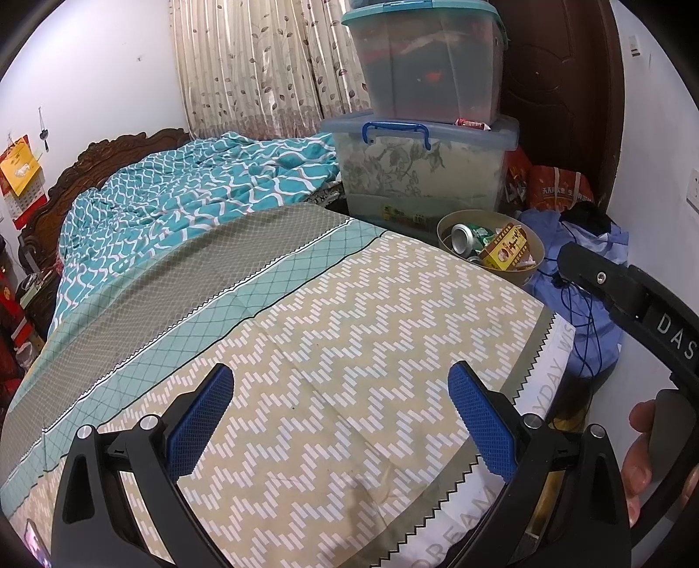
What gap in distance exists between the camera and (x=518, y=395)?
21.0 cm

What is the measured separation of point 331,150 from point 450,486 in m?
0.940

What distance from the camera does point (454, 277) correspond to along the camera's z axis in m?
0.342

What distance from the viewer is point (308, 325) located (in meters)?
0.314

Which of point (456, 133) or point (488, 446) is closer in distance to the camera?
point (488, 446)

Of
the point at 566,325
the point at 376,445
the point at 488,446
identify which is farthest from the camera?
the point at 566,325

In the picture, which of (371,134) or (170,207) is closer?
(371,134)

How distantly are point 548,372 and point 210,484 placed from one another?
13.96 inches

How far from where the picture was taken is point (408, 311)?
313 mm

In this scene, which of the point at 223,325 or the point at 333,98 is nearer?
the point at 223,325

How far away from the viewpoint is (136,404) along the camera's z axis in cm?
24.1

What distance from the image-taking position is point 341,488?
0.575 ft

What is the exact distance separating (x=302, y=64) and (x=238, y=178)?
2.636 ft

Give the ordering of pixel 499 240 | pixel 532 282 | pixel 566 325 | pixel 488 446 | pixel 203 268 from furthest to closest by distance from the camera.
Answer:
pixel 532 282
pixel 203 268
pixel 499 240
pixel 566 325
pixel 488 446

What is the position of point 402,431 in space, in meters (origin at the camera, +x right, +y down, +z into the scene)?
(0.051, 0.119, 0.207)

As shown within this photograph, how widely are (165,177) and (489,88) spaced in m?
1.904

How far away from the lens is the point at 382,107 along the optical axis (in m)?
0.542

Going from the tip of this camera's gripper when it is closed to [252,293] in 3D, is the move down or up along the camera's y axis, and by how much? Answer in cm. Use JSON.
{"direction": "up", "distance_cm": 3.5}

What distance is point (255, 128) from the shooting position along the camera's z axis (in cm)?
150.4

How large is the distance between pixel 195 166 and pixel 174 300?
1511 mm

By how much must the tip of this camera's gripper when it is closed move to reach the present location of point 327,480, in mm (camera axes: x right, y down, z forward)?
(-13, 117, 51)

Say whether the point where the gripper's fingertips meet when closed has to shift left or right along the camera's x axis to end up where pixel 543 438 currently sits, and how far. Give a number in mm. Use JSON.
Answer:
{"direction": "right", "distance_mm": 58}

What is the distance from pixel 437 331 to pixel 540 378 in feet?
0.428

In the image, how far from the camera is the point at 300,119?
132.4 centimetres

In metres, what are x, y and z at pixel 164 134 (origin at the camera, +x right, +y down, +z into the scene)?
(-1.571, -1.396, 1.653)

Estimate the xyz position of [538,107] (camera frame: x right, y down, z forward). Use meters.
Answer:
(0.910, -0.873, 0.769)

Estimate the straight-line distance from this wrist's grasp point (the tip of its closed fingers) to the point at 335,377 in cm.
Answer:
13.7
